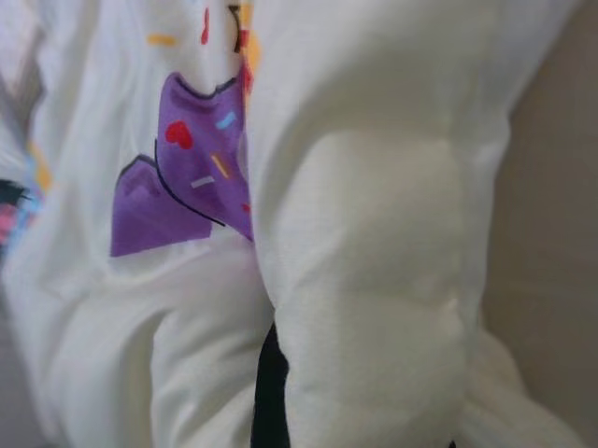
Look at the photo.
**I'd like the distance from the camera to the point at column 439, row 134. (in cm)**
10.4 cm

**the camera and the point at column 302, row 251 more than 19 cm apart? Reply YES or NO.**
NO

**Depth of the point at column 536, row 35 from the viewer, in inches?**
4.1 in

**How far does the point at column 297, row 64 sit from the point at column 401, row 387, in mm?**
81 mm

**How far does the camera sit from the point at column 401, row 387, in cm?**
8.7 cm

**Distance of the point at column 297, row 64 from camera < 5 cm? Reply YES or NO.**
NO

